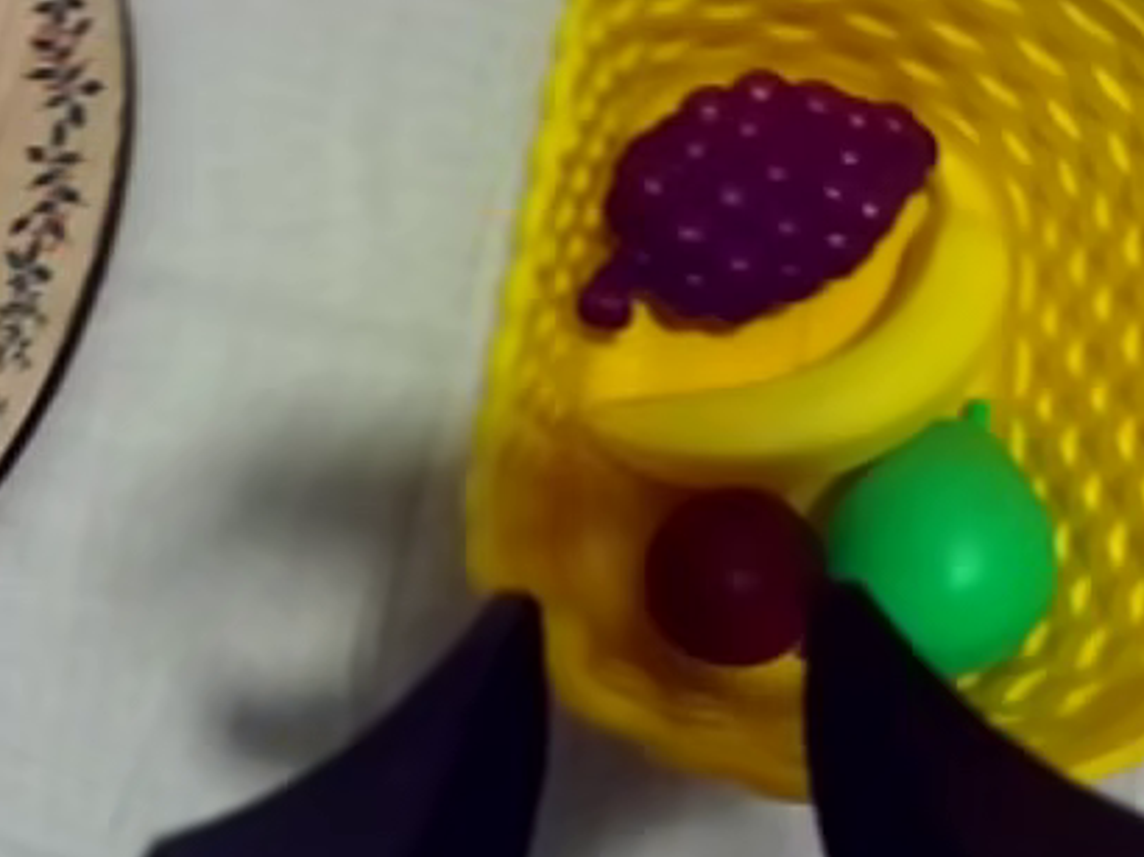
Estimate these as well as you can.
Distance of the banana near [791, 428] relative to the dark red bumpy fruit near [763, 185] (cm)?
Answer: around 6.5cm
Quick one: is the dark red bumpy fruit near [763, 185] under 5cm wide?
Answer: nope
